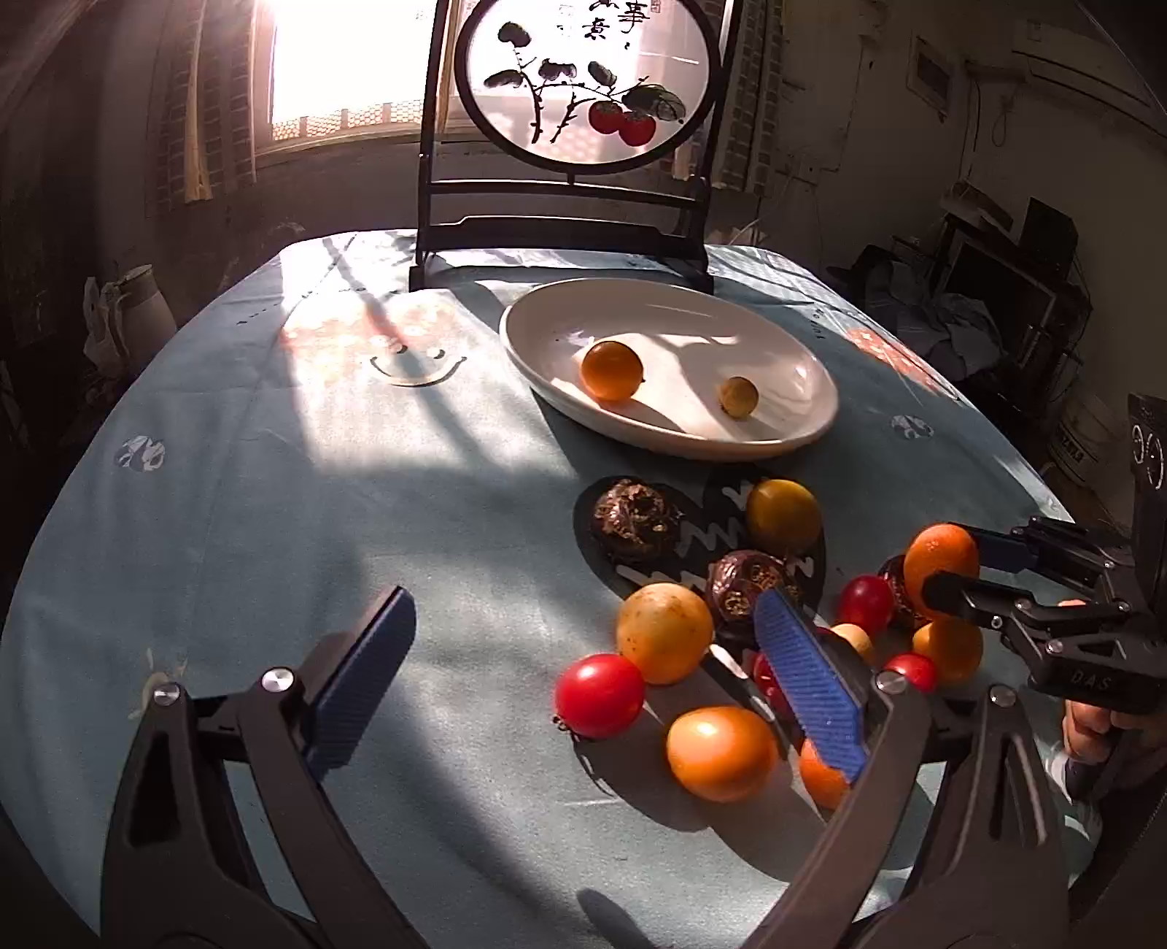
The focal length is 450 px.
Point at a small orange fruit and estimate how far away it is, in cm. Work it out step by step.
Pixel: (610, 370)
Endpoints: (580, 370), (642, 370)
Span in the image = 642 - 580 = 62 px
Real span ~ 3.9 cm
Distance from the camera = focal length * real span / span in the image = 450 * 3.9 / 62 = 28.3 cm
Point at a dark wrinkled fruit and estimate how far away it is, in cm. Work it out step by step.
Pixel: (634, 518)
Endpoints: (603, 493), (663, 552)
Span in the image = sqrt((663 - 603)**2 + (552 - 493)**2) = 84 px
Real span ~ 4.0 cm
Distance from the camera = focal length * real span / span in the image = 450 * 4.0 / 84 = 21.4 cm
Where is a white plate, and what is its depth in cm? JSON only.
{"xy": [691, 341], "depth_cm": 38.6}
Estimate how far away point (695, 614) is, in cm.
15.2
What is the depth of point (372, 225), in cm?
90.9
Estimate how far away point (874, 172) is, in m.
1.027
